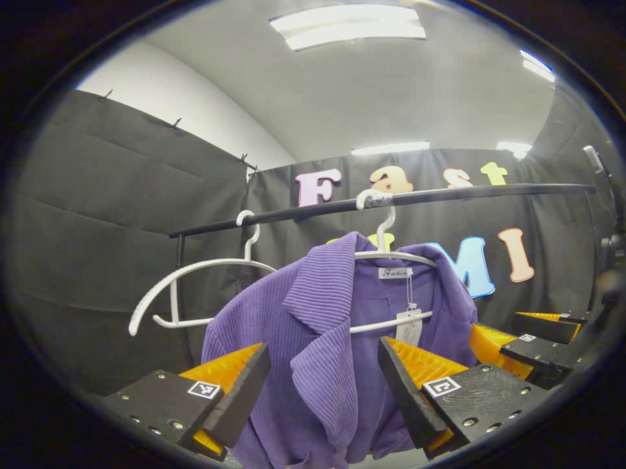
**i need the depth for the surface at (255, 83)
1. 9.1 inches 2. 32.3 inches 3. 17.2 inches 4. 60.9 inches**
4

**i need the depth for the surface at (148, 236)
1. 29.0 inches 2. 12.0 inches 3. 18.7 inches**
1

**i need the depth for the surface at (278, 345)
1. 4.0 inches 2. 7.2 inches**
2

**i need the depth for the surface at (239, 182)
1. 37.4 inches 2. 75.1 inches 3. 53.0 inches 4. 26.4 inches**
3

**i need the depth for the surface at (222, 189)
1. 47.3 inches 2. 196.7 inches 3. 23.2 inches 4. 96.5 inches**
1

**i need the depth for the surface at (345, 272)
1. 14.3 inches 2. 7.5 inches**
2

